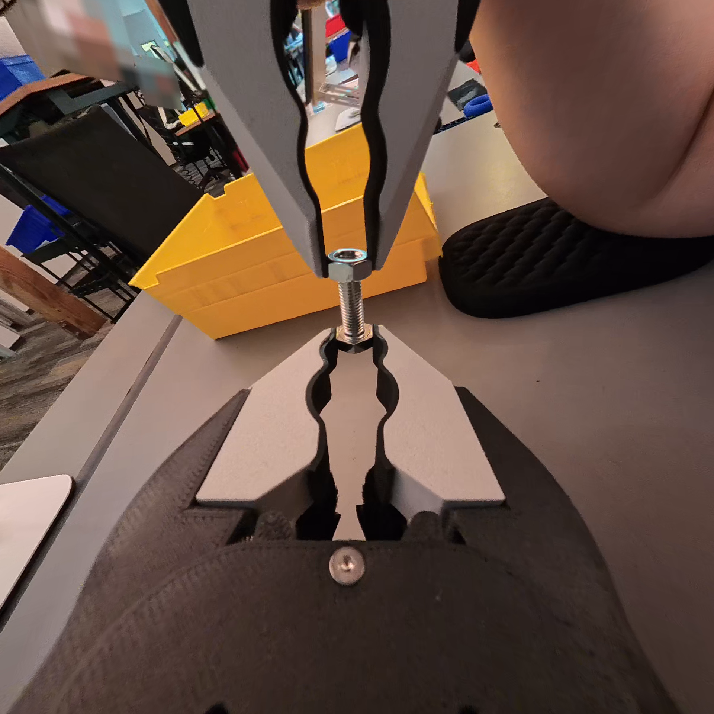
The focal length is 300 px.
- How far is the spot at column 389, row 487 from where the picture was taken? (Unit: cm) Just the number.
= 7.2
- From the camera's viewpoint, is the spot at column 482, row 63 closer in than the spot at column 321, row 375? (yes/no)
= No.
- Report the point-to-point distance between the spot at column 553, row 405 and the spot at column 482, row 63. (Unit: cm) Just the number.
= 21.9
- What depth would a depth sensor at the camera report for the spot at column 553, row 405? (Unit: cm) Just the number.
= 18.3
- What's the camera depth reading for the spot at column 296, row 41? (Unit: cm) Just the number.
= 314.5
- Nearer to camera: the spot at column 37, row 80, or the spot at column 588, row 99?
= spot at column 588, row 99
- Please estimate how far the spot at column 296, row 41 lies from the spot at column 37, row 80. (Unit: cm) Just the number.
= 270.1
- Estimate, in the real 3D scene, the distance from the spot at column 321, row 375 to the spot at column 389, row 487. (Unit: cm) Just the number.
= 4.3
